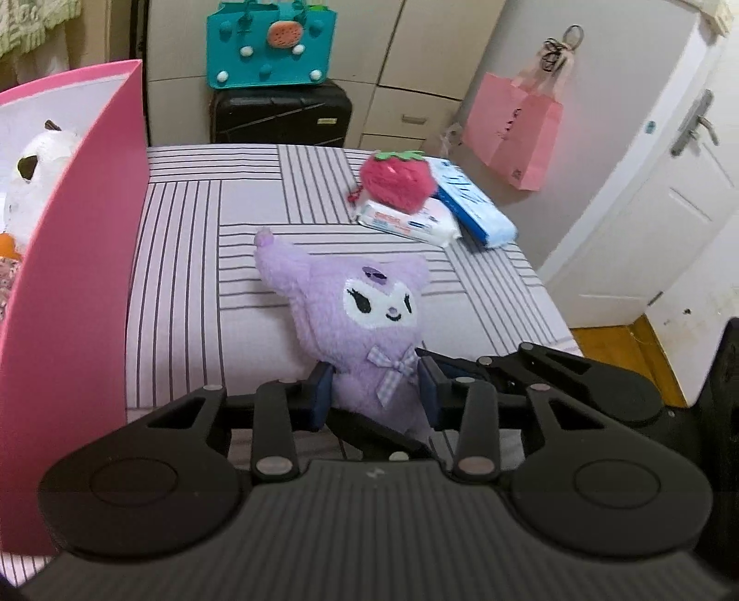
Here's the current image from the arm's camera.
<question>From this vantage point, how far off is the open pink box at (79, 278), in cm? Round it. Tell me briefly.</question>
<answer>From the lens, the open pink box at (79, 278) is about 10 centimetres away.</answer>
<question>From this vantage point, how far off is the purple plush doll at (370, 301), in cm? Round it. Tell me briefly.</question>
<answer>From the lens, the purple plush doll at (370, 301) is about 16 centimetres away.</answer>
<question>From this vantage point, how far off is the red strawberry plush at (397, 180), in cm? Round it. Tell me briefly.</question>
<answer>From the lens, the red strawberry plush at (397, 180) is about 24 centimetres away.</answer>
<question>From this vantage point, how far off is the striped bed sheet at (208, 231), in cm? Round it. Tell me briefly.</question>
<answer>From the lens, the striped bed sheet at (208, 231) is about 22 centimetres away.</answer>
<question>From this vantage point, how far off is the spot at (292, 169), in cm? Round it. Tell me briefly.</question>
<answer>From the lens, the spot at (292, 169) is about 30 centimetres away.</answer>
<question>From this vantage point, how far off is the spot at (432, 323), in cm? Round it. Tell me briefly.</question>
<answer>From the lens, the spot at (432, 323) is about 23 centimetres away.</answer>
